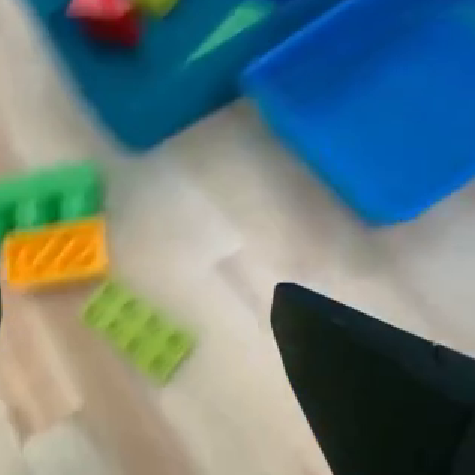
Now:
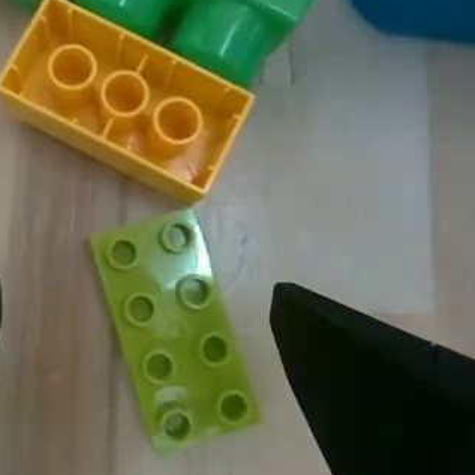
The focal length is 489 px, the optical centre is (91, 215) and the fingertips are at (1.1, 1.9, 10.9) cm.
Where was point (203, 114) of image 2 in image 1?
[89, 236]
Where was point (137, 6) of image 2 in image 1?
[39, 216]
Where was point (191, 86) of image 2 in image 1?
[76, 230]
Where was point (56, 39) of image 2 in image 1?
[19, 248]
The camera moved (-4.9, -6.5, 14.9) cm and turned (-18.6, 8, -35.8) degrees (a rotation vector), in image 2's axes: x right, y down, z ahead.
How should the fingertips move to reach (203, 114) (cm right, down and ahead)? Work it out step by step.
In image 1: (89, 236)
Lens distortion: small
Corrected for the turn = (89, 236) rotated by (18.6, -8, 35.8) degrees = (60, 56)
Disparity in x = 60 - 203 = -143 px
Pixels from centre = 60 - 91 = -31 px
Depth = (focal length * move right - pixels from centre * move ahead) / disparity = (489 * (-4.9) - (-31) * 14.9) / (-143) = (-2396.1 - (-461.9)) / (-143) = -1934.2 / (-143) = 13.5 cm
Right of the camera = (x - centre x) * depth / focal length = (203 - 91) * 13.5 / 489 = 3.1 cm
Down from the camera = (y - centre y) * depth / focal length = (114 - 215) * 13.5 / 489 = -2.8 cm
From the fingertips = (right, down, depth) - fingertips = (3.1, -2.8, 13.5) - (1.1, 1.9, 10.9) = (2.0, -4.7, 2.6) cm
Between the fingers? no
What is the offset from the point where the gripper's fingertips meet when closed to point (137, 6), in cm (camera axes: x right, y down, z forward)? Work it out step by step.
In image 1: (39, 216)
Lens distortion: small
Corrected for the turn = (39, 216) rotated by (18.6, -8, 35.8) degrees = (28, 4)
Disparity in x = 28 - 137 = -109 px
Pixels from centre = 28 - 91 = -63 px
Depth = (focal length * move right - pixels from centre * move ahead) / disparity = (489 * (-4.9) - (-63) * 14.9) / (-109) = (-2396.1 - (-938.7)) / (-109) = -1457.4 / (-109) = 13.4 cm
Right of the camera = (x - centre x) * depth / focal length = (137 - 91) * 13.4 / 489 = 1.3 cm
Down from the camera = (y - centre y) * depth / focal length = (6 - 215) * 13.4 / 489 = -5.7 cm
From the fingertips = (right, down, depth) - fingertips = (1.3, -5.7, 13.4) - (1.1, 1.9, 10.9) = (0.2, -7.6, 2.5) cm
Between the fingers? no
